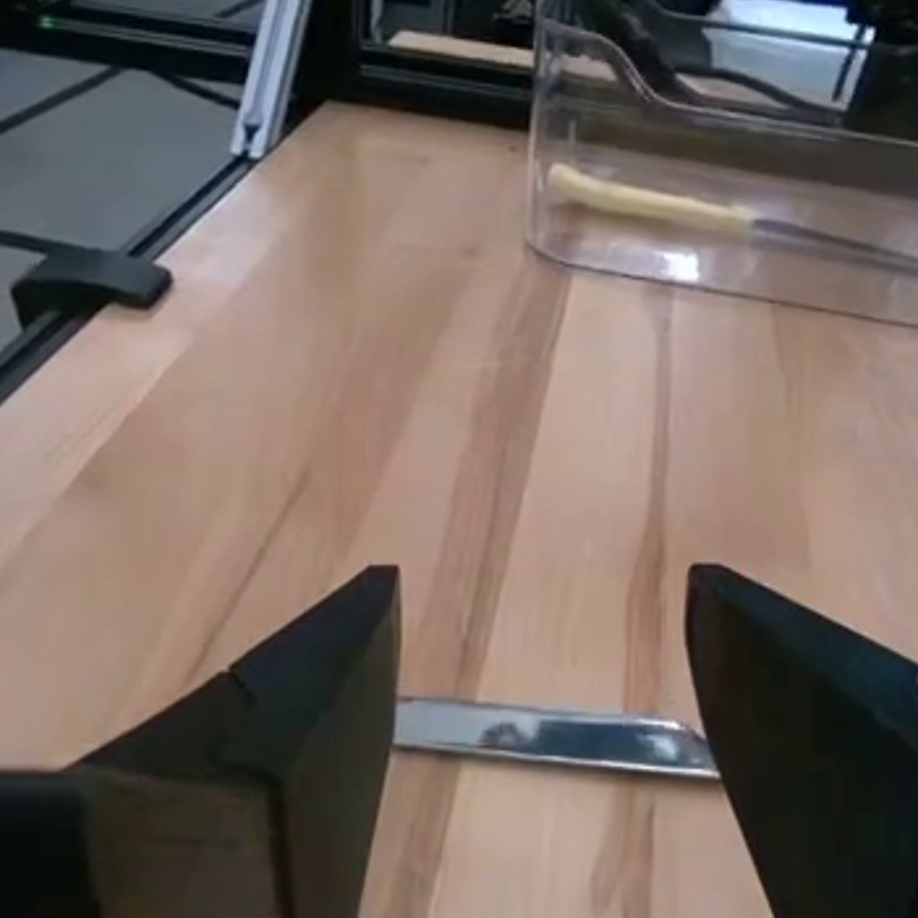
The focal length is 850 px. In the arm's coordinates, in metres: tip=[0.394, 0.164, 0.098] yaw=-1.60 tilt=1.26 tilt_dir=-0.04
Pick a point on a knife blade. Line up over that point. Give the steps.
Knife blade: at (550, 736)
Spot straight below the gripper: below the picture
Gap right in the picture ~ 0.017 m
Gap up in the picture ~ 0.047 m
Picture right, in the arm's axes = (cos(yaw), sin(yaw)) = (cos(-1.60), sin(-1.60)) = (-0.029, -1.000)
Picture up, in the arm's axes = (-sin(yaw), cos(yaw)) = (1.000, -0.029)
Move = gap right * picture right + gap up * picture up = 0.017 * (-0.029, -1.000) + 0.047 * (1.000, -0.029) = (0.047, -0.018) m
New position = tip + move = (0.394, 0.164) + (0.047, -0.018) = (0.441, 0.146) m
Length of the move = sqrt(0.047**2 + (-0.018)**2) = 0.050 m
Lined up to begin with (within 0.02 m)? 0.050 >= 0.02, so no
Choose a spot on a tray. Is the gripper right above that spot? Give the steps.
Tray: at (843, 171)
Spot straight below the gripper: below the picture
Gap right in the picture ~ 0.148 m
Gap up in the picture ~ 0.270 m
Picture right, in the arm's axes = (cos(yaw), sin(yaw)) = (cos(-1.60), sin(-1.60)) = (-0.029, -1.000)
Picture up, in the arm's axes = (-sin(yaw), cos(yaw)) = (1.000, -0.029)
Move = gap right * picture right + gap up * picture up = 0.148 * (-0.029, -1.000) + 0.270 * (1.000, -0.029) = (0.266, -0.156) m
New position = tip + move = (0.394, 0.164) + (0.266, -0.156) = (0.660, 0.008) m
Length of the move = sqrt(0.266**2 + (-0.156)**2) = 0.308 m
Lined up (within 0.02 m)? 0.308 >= 0.02, so no
